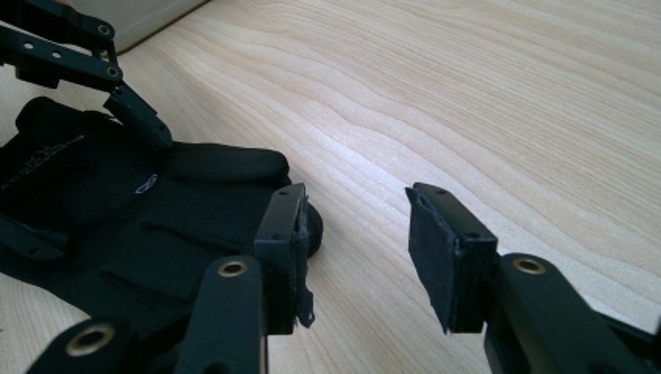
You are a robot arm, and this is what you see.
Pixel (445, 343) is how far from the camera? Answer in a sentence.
It's about 5.2 inches away.
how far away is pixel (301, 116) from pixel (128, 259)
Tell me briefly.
4.8 inches or so.
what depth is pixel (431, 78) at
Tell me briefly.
Somewhere near 8.3 inches.
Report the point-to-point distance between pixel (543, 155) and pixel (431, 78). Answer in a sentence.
I get 3.1 inches.
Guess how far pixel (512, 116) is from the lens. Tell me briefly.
Somewhere near 7.3 inches.
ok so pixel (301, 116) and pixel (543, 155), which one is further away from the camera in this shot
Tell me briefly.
Farther: pixel (301, 116)
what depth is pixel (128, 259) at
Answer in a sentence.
Its depth is about 6.4 inches.
